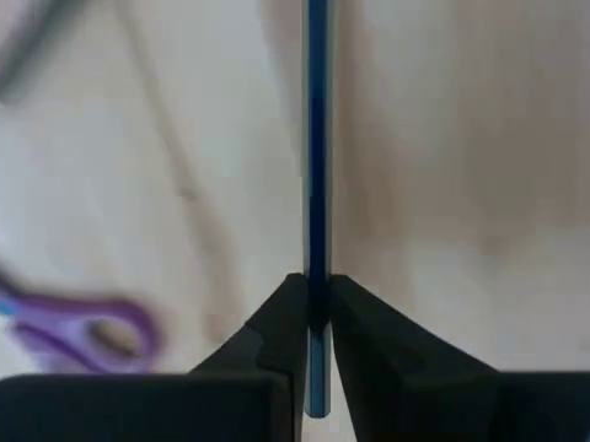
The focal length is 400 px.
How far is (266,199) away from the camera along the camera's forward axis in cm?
13.5

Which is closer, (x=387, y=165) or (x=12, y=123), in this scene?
(x=387, y=165)

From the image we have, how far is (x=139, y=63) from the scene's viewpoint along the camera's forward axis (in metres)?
0.13

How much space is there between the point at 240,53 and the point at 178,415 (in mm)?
109

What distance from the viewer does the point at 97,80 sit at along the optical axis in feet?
0.46

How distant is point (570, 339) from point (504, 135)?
0.214ft

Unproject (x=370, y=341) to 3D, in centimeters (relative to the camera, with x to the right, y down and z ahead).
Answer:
(1.3, 2.1, 7.0)

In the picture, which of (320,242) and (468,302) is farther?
(468,302)

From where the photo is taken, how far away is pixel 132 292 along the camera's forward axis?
0.17 meters

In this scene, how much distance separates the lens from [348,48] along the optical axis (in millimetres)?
111

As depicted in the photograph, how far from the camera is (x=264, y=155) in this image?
0.425 feet

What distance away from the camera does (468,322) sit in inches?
5.02

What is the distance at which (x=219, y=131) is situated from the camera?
0.13 metres

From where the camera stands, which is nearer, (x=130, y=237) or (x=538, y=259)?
(x=538, y=259)

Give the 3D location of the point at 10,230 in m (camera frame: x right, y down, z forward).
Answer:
(-0.133, 0.004, 0.181)

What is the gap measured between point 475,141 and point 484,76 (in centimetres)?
1.7

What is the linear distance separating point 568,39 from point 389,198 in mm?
58
